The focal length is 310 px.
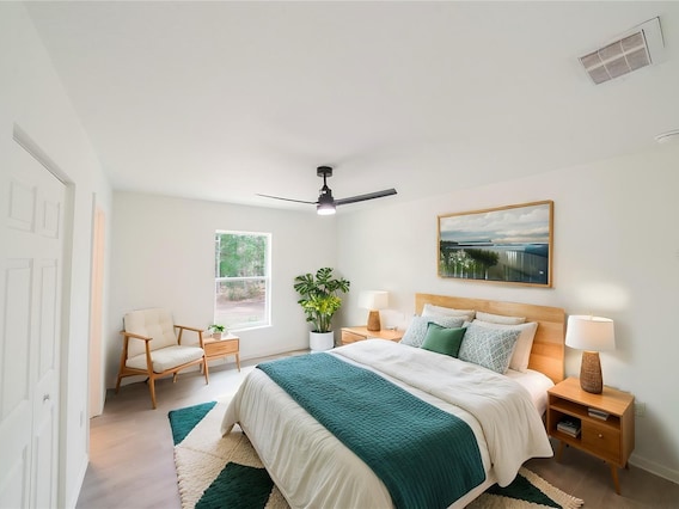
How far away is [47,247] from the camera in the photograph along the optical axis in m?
1.49

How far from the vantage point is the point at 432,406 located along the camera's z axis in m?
2.10

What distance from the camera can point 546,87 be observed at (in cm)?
160

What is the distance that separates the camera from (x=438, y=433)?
71.1 inches

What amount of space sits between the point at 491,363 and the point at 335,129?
7.83ft

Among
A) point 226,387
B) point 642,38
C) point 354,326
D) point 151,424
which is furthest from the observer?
point 354,326

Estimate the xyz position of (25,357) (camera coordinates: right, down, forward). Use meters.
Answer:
(-1.29, 0.42, 1.27)

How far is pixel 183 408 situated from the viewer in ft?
10.8

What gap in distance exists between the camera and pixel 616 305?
104 inches

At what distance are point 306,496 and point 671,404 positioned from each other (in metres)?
2.73

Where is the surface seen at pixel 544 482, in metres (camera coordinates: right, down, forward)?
(1.48, 1.64, 2.28)

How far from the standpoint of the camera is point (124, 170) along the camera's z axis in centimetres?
299

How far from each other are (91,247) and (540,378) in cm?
388

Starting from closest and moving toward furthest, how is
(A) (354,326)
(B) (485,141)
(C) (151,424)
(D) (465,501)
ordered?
(D) (465,501)
(B) (485,141)
(C) (151,424)
(A) (354,326)

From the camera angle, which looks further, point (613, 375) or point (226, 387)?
point (226, 387)

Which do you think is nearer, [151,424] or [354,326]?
[151,424]

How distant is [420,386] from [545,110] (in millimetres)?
2014

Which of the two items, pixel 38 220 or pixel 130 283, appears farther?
pixel 130 283

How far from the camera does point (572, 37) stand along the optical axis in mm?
1253

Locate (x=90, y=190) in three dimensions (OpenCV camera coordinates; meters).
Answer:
(-1.84, -0.47, 2.29)

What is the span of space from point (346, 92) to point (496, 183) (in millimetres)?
2464

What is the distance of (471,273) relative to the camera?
144 inches

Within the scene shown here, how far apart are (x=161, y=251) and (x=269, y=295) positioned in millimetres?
1741
